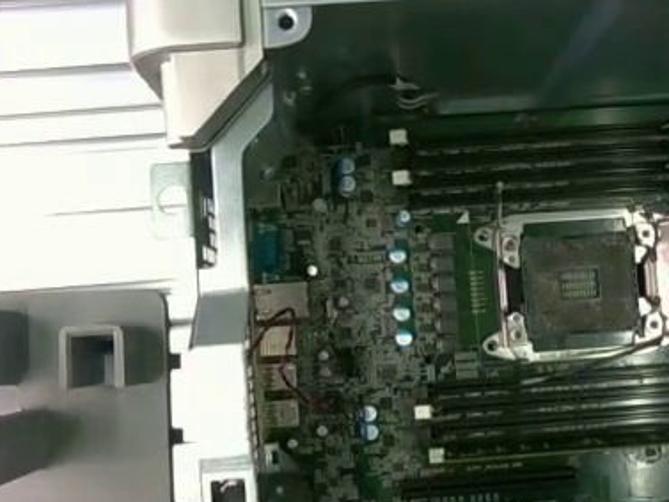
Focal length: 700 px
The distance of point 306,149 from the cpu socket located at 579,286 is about 157mm.
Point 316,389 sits 351mm from the camera.
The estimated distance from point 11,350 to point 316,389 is 157mm.
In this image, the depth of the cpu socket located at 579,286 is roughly 352mm.
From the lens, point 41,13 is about 399mm away.
